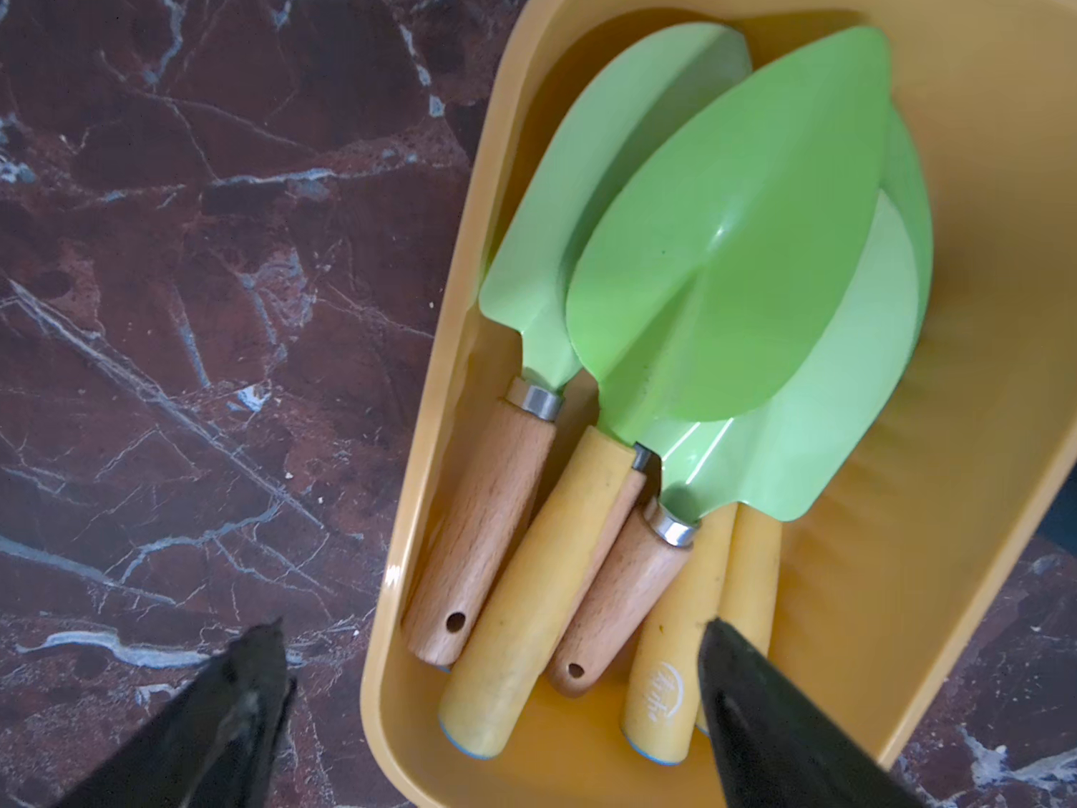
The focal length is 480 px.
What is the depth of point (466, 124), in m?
0.163
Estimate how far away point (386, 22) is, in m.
0.156
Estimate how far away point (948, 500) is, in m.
0.146
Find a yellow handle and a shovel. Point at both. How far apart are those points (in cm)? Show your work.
Yellow handle: pixel (665, 693), depth ~ 16.9 cm
Shovel: pixel (685, 64), depth ~ 12.2 cm
Offset in the image plane ~ 17.9 cm
Depth offset = 16.9 - 12.2 = 4.7 cm
Total distance = sqrt(offset in the image plane**2 + depth offset**2) = sqrt(17.9**2 + 4.7**2) = 18.5 cm
